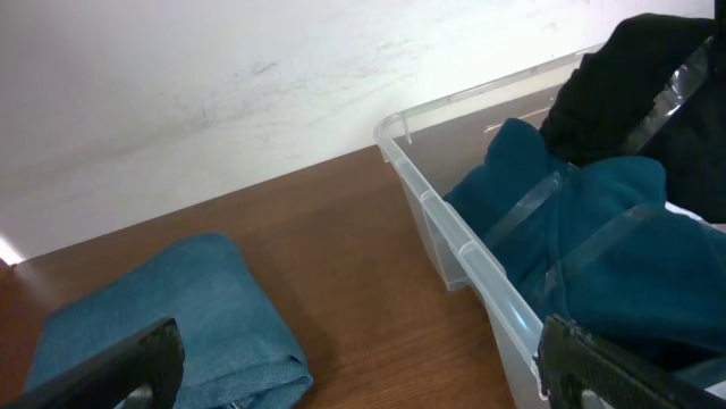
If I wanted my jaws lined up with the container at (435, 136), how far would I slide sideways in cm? Maybe 6.1 centimetres to the right.
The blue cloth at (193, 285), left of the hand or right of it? It's left for the blue cloth at (193, 285).
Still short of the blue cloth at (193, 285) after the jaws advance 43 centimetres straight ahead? nope
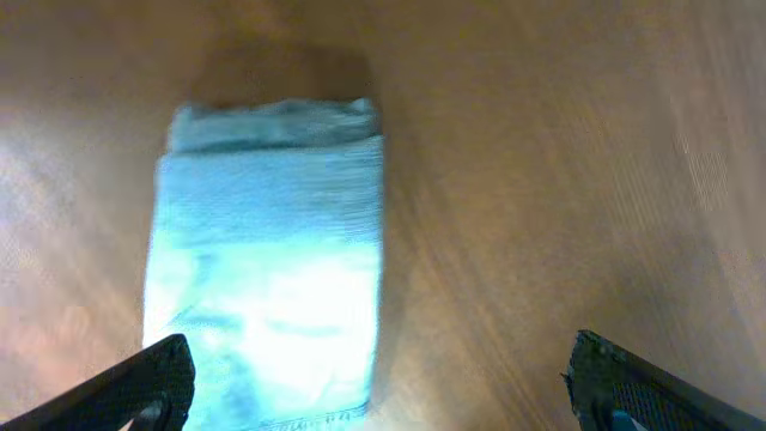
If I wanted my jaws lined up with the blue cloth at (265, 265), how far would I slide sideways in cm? Maybe 7.9 centimetres to the left.
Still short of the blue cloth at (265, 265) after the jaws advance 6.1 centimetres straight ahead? yep
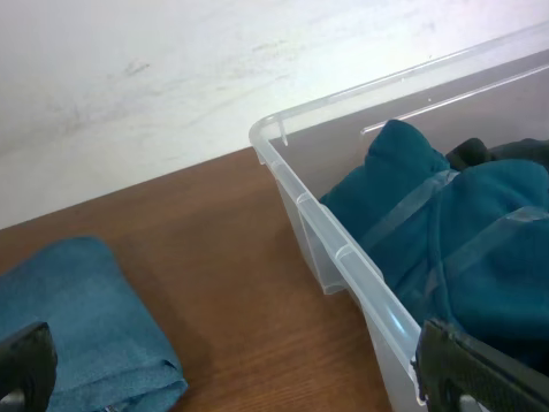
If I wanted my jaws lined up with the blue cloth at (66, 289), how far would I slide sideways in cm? Maybe 15.4 centimetres to the left.
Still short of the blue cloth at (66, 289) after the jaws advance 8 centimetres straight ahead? yep
